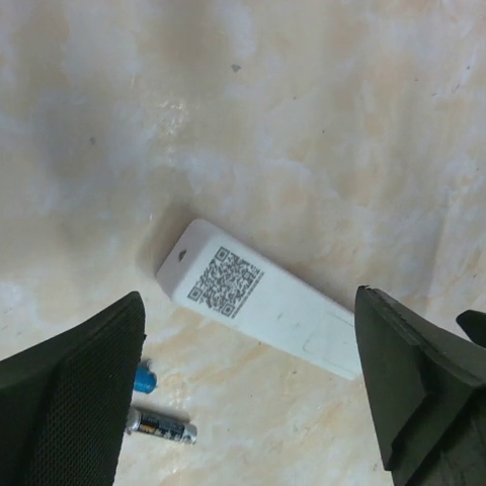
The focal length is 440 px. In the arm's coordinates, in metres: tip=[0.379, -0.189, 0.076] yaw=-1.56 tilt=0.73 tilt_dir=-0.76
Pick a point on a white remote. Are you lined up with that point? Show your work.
White remote: pixel (217, 277)
Where the gripper would land, going straight down: (206, 261)
Error right in the picture: about 0.005 m
Error up in the picture: about -0.008 m
Picture right, in the arm's axes = (cos(yaw), sin(yaw)) = (cos(-1.56), sin(-1.56)) = (0.011, -1.000)
Picture up, in the arm's axes = (-sin(yaw), cos(yaw)) = (1.000, 0.011)
Move = error right * picture right + error up * picture up = 0.005 * (0.011, -1.000) + (-0.008) * (1.000, 0.011) = (-0.008, -0.005) m
Goal = tip + move = (0.379, -0.189) + (-0.008, -0.005) = (0.371, -0.194) m
Length of the move = sqrt((-0.008)^2 + (-0.005)^2) = 0.009 m
Lined up (within 0.02 m)? 0.009 < 0.02, so yes
